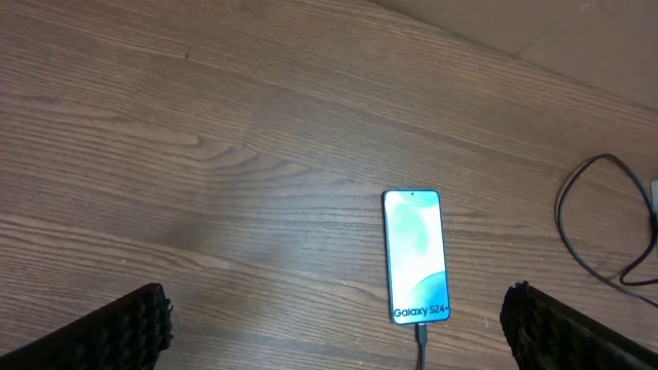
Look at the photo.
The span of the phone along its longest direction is 15.7 centimetres.
